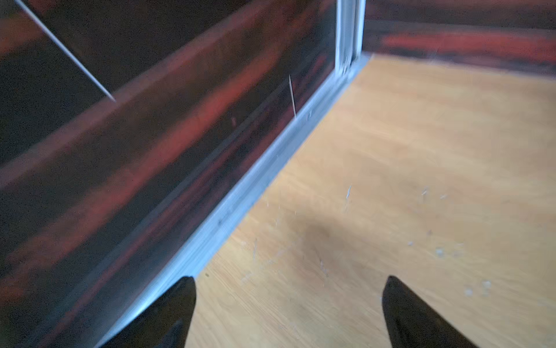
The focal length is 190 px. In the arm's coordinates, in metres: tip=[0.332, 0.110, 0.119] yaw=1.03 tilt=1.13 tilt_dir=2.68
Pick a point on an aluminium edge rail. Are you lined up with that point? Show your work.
Aluminium edge rail: pixel (240, 196)
Spot straight below the gripper: (305, 309)
Offset right in the picture ~ -0.085 m
Offset up in the picture ~ 0.130 m
Picture right, in the arm's axes = (cos(yaw), sin(yaw)) = (cos(1.03), sin(1.03)) = (0.515, 0.857)
Picture up, in the arm's axes = (-sin(yaw), cos(yaw)) = (-0.857, 0.515)
Move = offset right * picture right + offset up * picture up = -0.085 * (0.515, 0.857) + 0.130 * (-0.857, 0.515) = (-0.155, -0.006) m
New position = tip + move = (0.332, 0.110) + (-0.155, -0.006) = (0.177, 0.104) m
Distance to move = sqrt((-0.155)**2 + (-0.006)**2) = 0.155 m
Lined up (within 0.02 m)? 0.155 >= 0.02, so no
